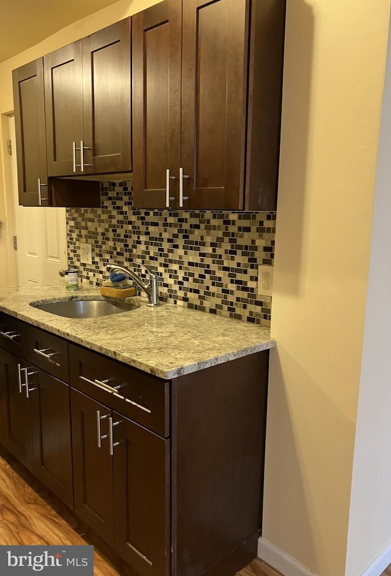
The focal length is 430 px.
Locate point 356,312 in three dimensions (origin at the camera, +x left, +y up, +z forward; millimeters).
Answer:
(-505, -77, 1362)

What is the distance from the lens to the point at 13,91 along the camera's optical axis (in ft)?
8.14

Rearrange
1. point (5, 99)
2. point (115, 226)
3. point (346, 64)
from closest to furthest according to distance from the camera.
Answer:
point (346, 64) < point (115, 226) < point (5, 99)

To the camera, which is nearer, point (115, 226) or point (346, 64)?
point (346, 64)

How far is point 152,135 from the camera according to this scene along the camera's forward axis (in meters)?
1.69

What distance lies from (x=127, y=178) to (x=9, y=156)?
1.86 m

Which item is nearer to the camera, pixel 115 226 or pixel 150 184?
pixel 150 184

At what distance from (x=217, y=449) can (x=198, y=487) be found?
0.13m

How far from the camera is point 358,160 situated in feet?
4.32

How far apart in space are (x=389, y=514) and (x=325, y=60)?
1.69 m

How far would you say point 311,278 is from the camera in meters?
1.48

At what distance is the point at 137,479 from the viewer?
1.45 metres

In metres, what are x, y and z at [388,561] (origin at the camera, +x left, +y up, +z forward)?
(-0.77, -1.09, 1.73)

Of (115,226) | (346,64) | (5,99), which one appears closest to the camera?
(346,64)

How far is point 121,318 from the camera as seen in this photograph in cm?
193

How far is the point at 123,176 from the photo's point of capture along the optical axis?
2148mm

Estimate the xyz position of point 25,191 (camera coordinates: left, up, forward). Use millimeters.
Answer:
(992, 563, 2533)

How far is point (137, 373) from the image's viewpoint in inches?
54.6

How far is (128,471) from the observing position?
1.49 m

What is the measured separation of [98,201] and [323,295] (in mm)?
1632

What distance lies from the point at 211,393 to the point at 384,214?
79 cm

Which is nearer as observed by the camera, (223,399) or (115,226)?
(223,399)

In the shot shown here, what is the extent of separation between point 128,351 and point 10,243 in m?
2.69
